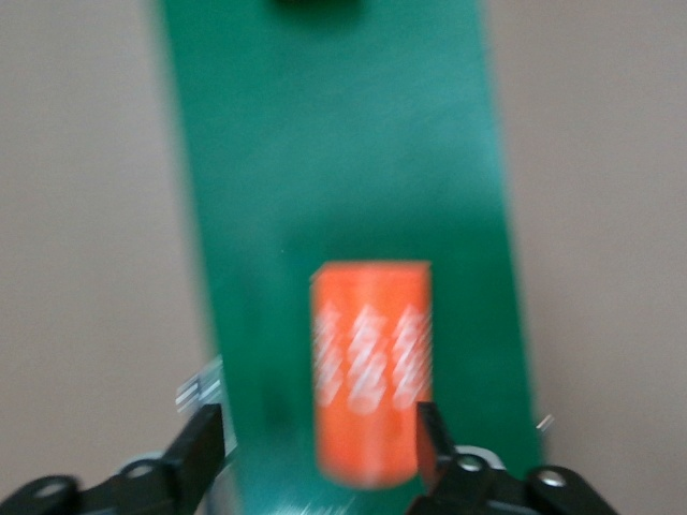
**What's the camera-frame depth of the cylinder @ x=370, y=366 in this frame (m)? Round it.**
0.16

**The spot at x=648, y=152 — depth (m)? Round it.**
0.26

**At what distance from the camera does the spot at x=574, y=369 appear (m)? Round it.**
0.27

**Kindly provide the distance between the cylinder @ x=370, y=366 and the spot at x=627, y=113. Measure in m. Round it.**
0.24

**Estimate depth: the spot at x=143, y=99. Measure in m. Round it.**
0.26

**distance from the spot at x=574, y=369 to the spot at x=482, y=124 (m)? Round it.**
0.18

